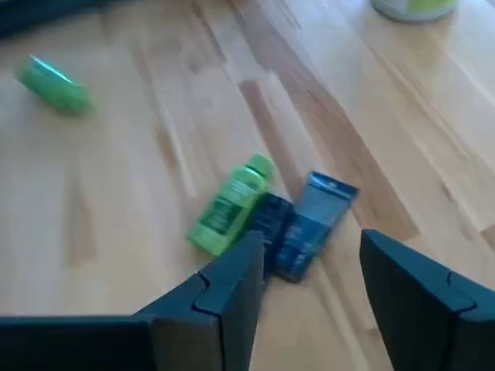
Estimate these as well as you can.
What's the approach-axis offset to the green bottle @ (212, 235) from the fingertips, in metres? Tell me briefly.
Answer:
About 0.146 m, forward only.
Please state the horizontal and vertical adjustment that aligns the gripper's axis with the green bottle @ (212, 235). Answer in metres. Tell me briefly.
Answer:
You'd move 0.071 m left and 0.081 m down.
